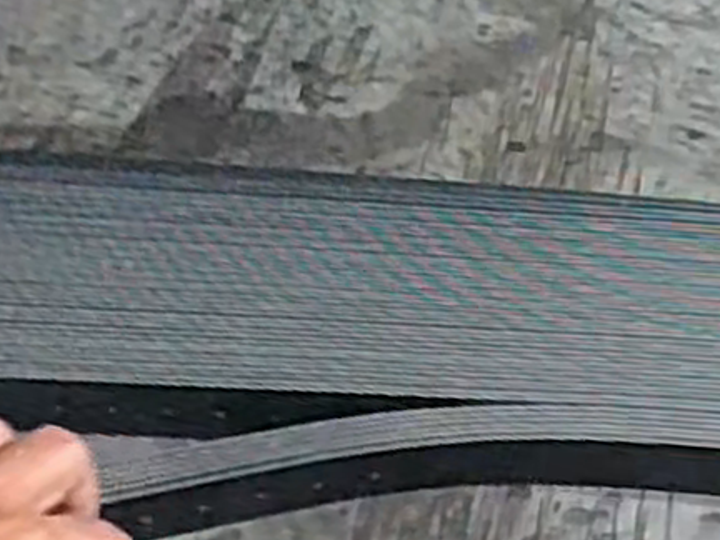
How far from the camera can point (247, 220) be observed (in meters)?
0.643

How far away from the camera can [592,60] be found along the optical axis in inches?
31.21

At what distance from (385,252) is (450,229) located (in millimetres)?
39

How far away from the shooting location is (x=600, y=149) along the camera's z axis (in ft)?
2.374

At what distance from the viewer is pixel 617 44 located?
804 mm

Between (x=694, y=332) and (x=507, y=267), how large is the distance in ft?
0.331

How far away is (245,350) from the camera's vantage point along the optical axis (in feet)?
1.884

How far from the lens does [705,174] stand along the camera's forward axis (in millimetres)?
699

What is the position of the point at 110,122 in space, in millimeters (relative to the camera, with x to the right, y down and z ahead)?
(-149, -88, 770)

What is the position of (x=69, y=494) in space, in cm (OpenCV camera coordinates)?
(-9.4, 7.5, 40.6)

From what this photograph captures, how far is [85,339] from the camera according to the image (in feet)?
1.883

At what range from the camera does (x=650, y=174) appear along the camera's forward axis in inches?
27.67

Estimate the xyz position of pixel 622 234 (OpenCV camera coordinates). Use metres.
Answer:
(0.139, -0.019, 0.620)

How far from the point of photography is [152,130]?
766 mm
